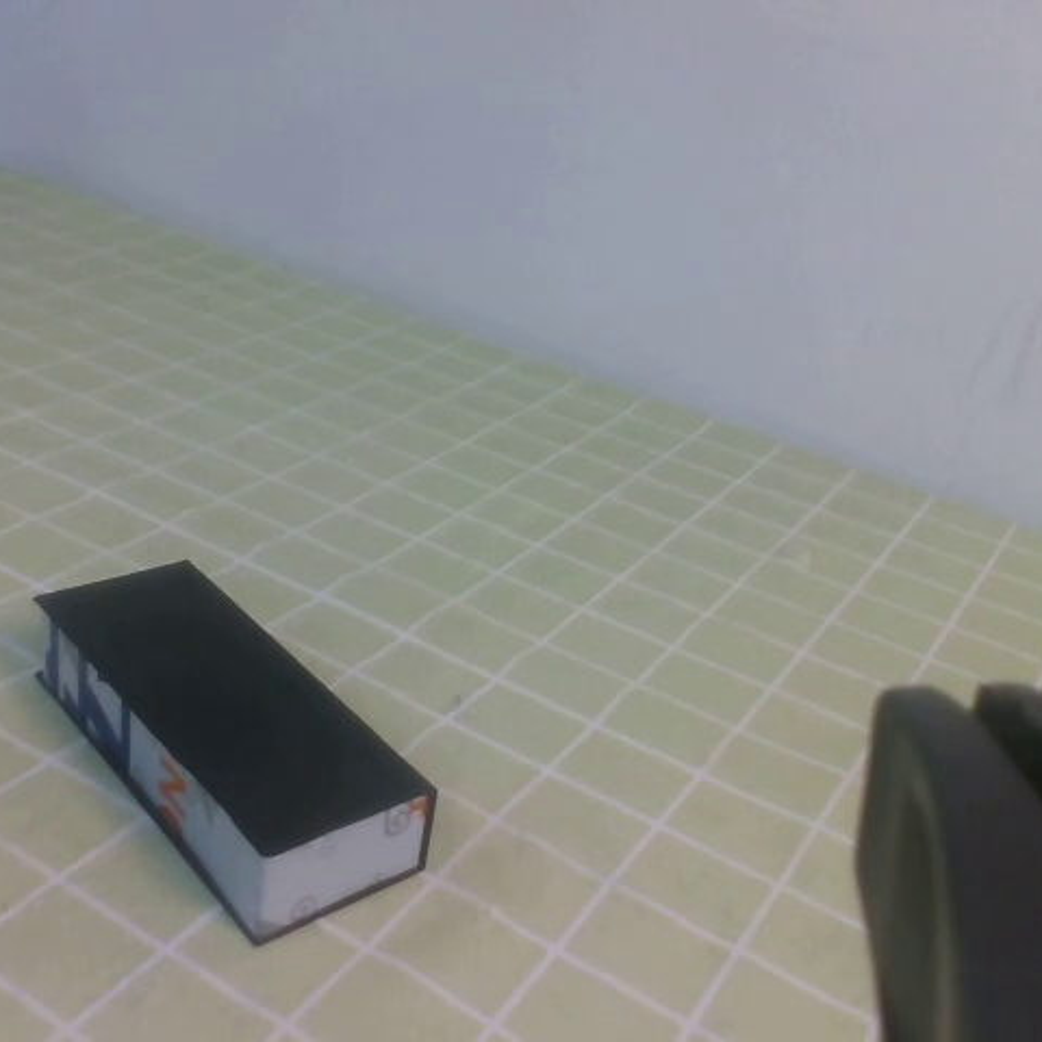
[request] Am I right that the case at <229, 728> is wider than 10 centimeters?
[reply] No.
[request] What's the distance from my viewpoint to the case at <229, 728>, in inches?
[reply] 18.1 inches.
